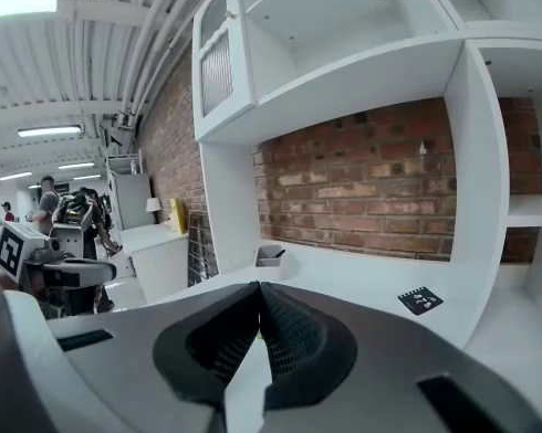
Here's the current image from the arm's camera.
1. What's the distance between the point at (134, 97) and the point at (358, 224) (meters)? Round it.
3.4
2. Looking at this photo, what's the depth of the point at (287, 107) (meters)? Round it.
0.4
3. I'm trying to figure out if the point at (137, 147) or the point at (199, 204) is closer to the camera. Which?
point at (199, 204)
